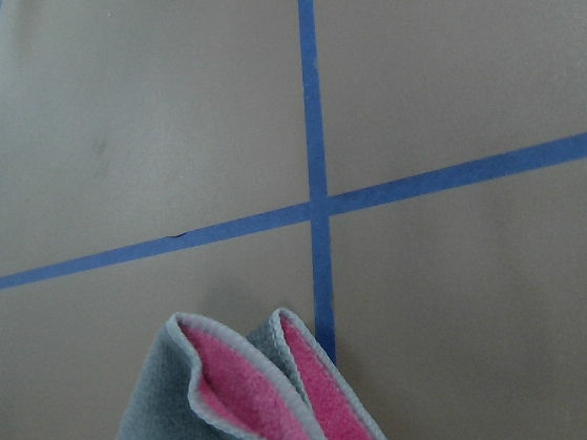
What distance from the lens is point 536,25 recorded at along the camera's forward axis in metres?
0.208

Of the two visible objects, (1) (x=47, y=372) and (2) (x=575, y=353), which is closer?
(2) (x=575, y=353)

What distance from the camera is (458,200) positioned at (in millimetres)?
206

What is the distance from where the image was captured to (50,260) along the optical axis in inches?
13.92

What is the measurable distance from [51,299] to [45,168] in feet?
0.378

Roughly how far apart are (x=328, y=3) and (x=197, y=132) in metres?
0.110

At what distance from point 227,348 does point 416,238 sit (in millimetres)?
93

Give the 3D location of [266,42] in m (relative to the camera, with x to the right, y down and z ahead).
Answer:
(-0.017, -0.109, 0.295)

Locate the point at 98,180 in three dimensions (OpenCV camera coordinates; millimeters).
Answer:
(-141, -29, 349)

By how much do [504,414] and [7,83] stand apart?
19.97 inches

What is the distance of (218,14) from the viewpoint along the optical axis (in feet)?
1.072

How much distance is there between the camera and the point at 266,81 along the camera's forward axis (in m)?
0.286

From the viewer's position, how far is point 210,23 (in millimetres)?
329

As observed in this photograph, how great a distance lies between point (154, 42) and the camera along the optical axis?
0.358 meters

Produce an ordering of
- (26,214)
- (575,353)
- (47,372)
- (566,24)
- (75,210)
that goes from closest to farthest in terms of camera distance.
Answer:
(575,353) → (566,24) → (47,372) → (75,210) → (26,214)

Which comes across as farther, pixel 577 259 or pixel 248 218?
pixel 248 218

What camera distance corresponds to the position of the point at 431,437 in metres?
0.187

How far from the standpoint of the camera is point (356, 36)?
259 millimetres

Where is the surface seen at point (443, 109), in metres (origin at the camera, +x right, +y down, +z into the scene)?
(0.069, -0.050, 0.220)

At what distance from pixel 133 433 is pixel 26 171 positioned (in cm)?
27.9

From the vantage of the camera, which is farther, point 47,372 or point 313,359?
point 47,372

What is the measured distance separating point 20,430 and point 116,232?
0.143 m

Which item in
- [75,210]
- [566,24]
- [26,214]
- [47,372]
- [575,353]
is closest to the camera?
[575,353]
